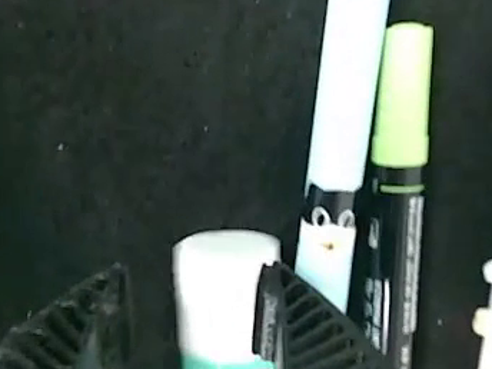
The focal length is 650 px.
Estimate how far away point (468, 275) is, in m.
0.140
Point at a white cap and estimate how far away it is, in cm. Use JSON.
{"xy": [219, 263], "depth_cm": 12.8}
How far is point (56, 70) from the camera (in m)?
0.134
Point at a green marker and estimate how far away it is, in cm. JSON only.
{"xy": [401, 126], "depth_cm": 12.7}
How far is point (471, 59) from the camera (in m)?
0.127
